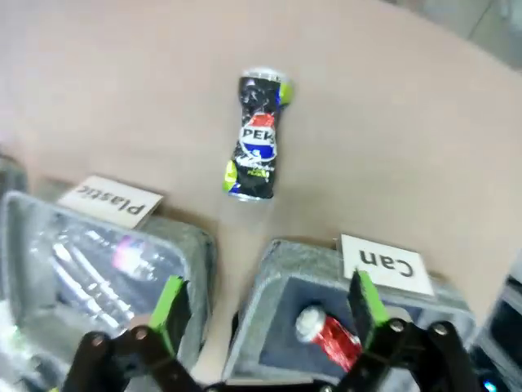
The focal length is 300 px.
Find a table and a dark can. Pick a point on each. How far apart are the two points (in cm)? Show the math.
Table: at (391, 123), depth ~ 30.6 cm
Dark can: at (256, 136), depth ~ 27.8 cm
Offset in the image plane ~ 15.5 cm
Depth offset = 30.6 - 27.8 = 2.8 cm
Distance = sqrt(offset in the image plane**2 + depth offset**2) = sqrt(15.5**2 + 2.8**2) = 15.8 cm
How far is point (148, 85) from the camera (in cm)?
32.1
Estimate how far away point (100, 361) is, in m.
0.077
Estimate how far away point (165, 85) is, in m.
0.319
